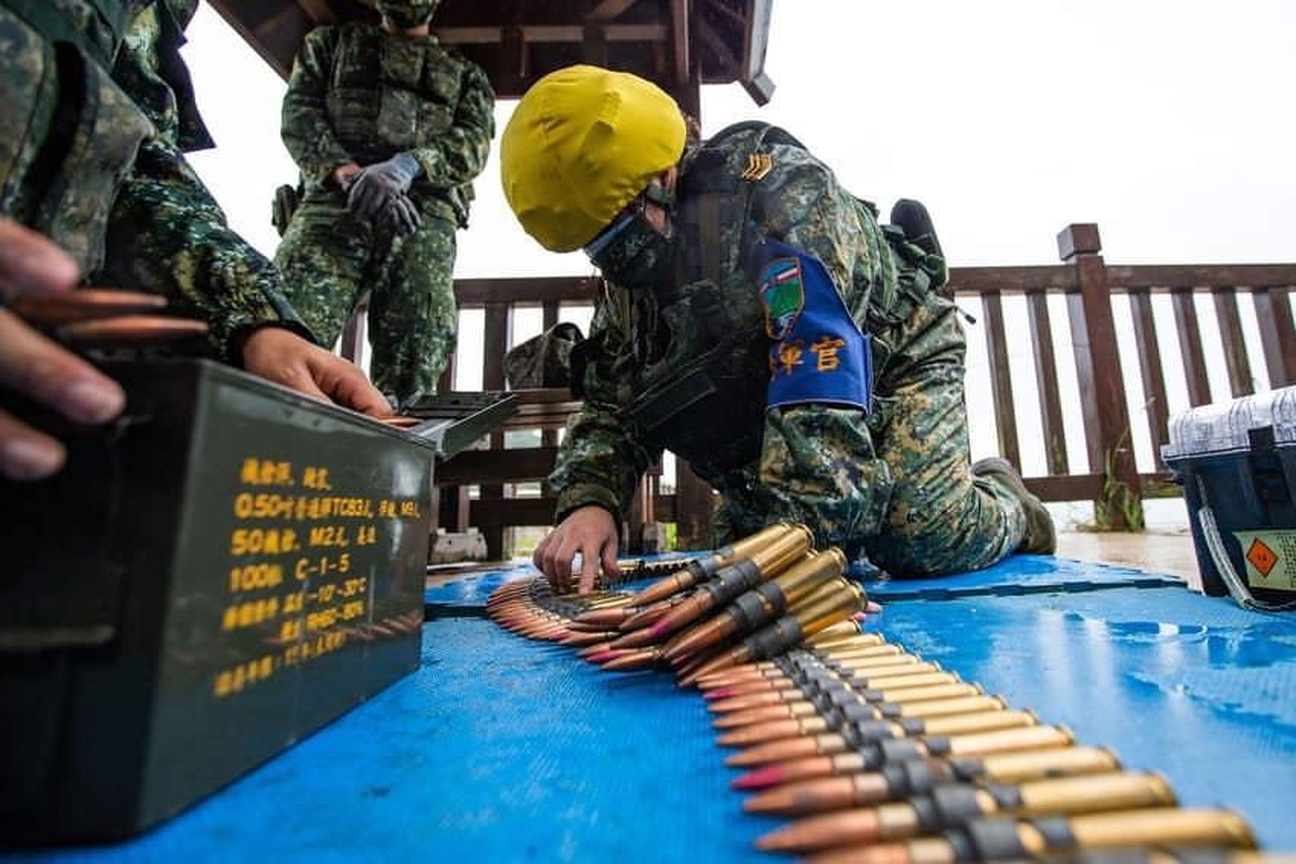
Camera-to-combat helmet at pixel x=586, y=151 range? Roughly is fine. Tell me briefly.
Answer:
Maybe 97 cm.
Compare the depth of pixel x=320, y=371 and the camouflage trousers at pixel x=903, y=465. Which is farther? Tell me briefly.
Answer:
The camouflage trousers at pixel x=903, y=465 are further.
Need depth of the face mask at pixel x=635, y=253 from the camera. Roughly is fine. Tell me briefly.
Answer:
I'd say 108 cm.
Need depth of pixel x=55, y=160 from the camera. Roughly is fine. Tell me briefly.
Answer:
The depth is 60 cm.
